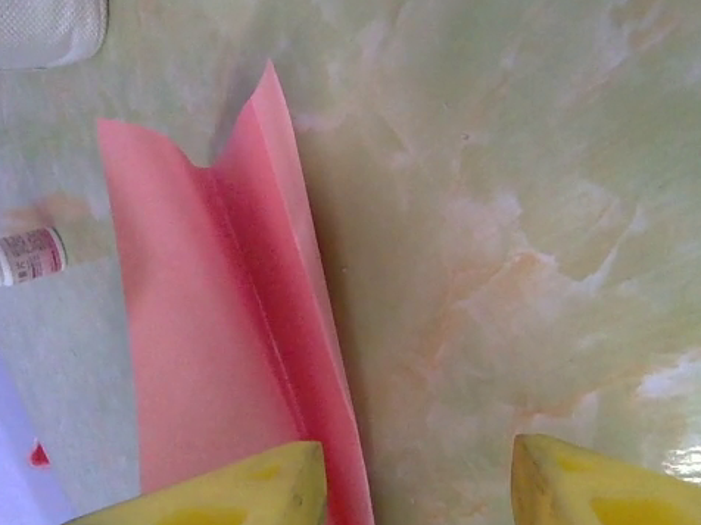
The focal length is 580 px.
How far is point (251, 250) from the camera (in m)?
0.18
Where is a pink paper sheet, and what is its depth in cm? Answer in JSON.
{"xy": [258, 296], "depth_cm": 18.1}
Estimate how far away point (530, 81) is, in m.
0.11
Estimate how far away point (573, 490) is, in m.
0.07
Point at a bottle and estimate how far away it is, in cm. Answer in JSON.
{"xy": [25, 256], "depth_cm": 33.1}
